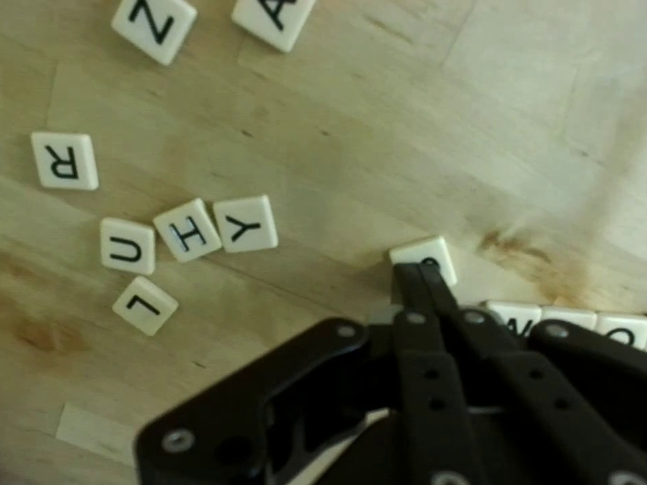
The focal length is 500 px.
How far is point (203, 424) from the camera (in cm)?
8.9
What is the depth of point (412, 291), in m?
0.145
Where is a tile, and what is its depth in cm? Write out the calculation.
Pixel: (60, 148)
Edges: (35, 161), (94, 161)
Apparent span = 94 - 35 = 59 px
Physical span ~ 2.0 cm
Depth = focal length * physical span / apparent span = 500 * 2.0 / 59 = 16.9 cm
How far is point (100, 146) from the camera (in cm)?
16.6
